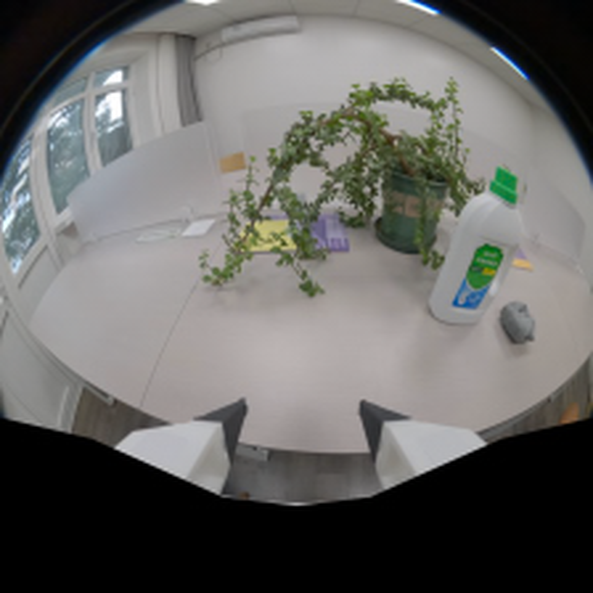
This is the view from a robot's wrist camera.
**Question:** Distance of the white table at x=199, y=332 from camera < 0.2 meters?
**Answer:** nope

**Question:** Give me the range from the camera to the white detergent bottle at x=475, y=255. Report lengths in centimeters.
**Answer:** roughly 22.6 centimeters

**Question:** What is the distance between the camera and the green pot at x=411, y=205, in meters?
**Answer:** roughly 0.375 meters

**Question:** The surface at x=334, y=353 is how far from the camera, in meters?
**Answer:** roughly 0.305 meters

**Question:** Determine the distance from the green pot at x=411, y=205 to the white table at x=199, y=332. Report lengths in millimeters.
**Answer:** roughly 440 millimeters

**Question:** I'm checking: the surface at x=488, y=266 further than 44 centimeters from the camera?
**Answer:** nope

